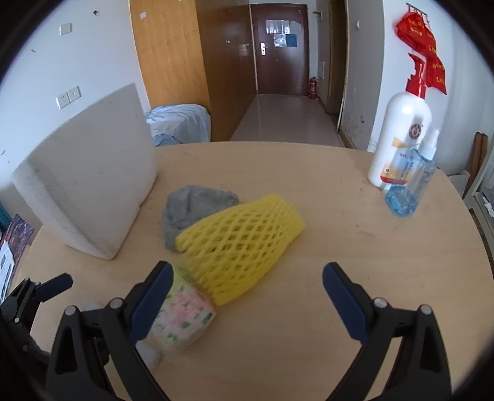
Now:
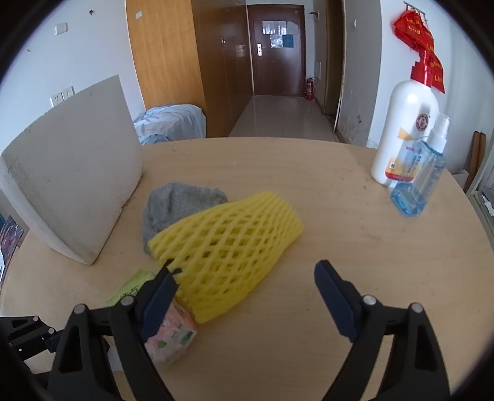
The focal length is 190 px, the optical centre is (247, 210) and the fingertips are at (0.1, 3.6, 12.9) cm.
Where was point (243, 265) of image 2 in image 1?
[254, 256]
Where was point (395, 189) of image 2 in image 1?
[389, 191]
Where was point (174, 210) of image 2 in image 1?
[192, 210]
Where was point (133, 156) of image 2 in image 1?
[149, 161]
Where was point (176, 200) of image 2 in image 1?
[194, 201]
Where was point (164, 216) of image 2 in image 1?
[183, 215]
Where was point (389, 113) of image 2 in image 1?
[384, 123]
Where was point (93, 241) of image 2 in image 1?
[115, 238]
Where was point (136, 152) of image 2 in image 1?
[152, 157]
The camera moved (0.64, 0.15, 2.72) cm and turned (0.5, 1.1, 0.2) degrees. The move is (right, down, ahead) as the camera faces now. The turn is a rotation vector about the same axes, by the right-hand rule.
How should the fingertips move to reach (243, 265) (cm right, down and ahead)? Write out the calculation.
Match in image 1: (254, 256)
Lens distortion: small
Without the rotation = (254, 256) rotated by (-0.5, -1.1, -0.2) degrees = (251, 258)
Parallax in x = 251 - 243 = 8 px, too small to triangulate
Depth ≈ 11.7 cm
Right of the camera = (x - centre x) × depth / focal length = (243 - 247) × 11.7 / 190 = -0.2 cm
Down from the camera = (y - centre y) × depth / focal length = (265 - 210) × 11.7 / 190 = 3.4 cm
From the fingertips = (right, down, depth) - fingertips = (-0.2, 3.4, 11.7) - (0.1, 3.6, 12.9) = (-0.3, -0.2, -1.2) cm
Between the fingers? yes
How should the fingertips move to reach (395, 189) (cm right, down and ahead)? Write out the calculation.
Match in image 1: (389, 191)
Lens distortion: too large to triangulate
Depth ≈ 17.8 cm
Right of the camera ≈ 18.1 cm
Down from the camera ≈ -2.5 cm
From the fingertips = (right, down, depth) - fingertips = (18.1, -2.5, 17.8) - (0.1, 3.6, 12.9) = (18.0, -6.1, 4.9) cm
Between the fingers? no
